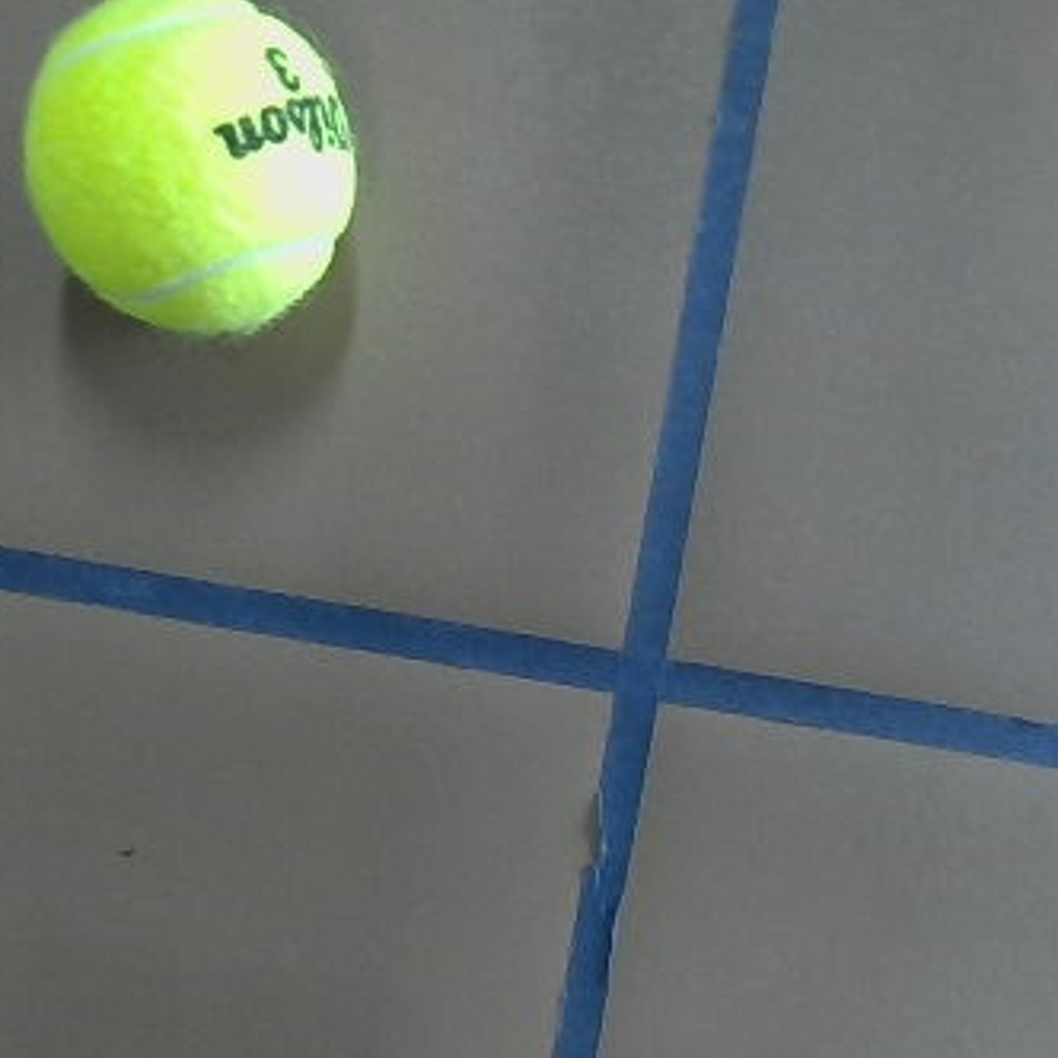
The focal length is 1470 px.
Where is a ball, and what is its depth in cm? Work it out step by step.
Position in the image: (189, 151)
Edge pixels: (36, 82), (338, 233)
Span in the image = √((338 - 36)² + (233 - 82)²) = 338 px
True span ≈ 6.5 cm
Depth = focal length · true span / span in the image = 1470 · 6.5 / 338 = 28.3 cm
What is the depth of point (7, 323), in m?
0.35
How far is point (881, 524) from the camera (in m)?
0.34
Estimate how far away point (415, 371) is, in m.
0.34
